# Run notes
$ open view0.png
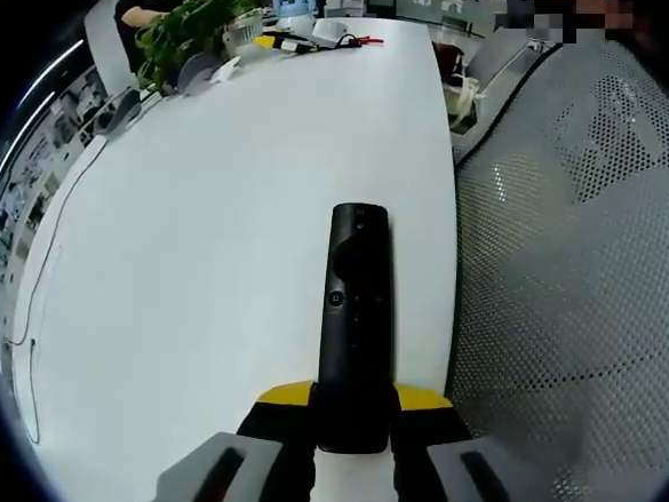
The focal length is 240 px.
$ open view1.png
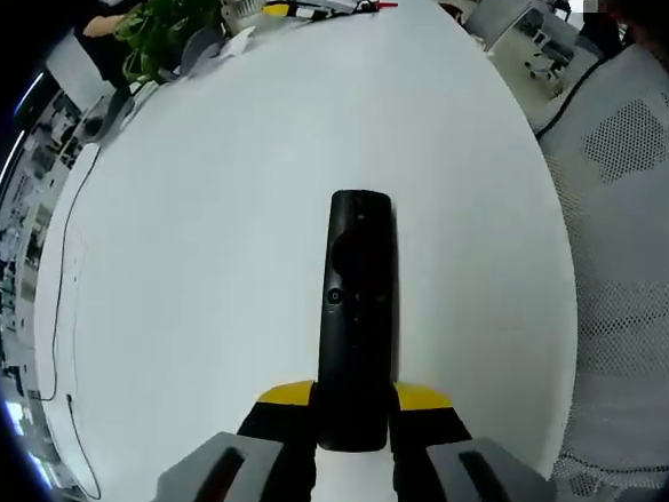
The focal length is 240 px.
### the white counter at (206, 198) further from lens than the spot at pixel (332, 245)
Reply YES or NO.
YES

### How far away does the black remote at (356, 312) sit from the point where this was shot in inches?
4.5

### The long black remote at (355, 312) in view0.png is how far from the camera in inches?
4.5

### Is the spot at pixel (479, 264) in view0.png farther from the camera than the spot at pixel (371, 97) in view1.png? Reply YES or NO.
NO

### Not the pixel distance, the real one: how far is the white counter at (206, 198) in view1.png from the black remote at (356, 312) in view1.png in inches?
6.2

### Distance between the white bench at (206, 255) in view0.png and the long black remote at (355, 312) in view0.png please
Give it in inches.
4.8

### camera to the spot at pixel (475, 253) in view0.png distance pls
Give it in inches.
5.9

